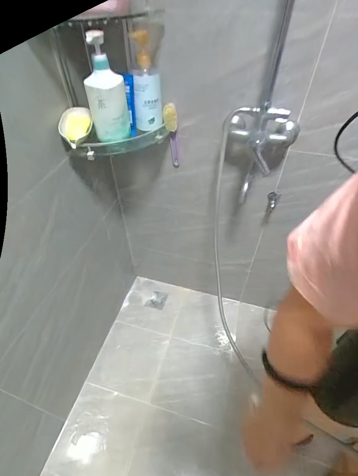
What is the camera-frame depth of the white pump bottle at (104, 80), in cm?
59.9
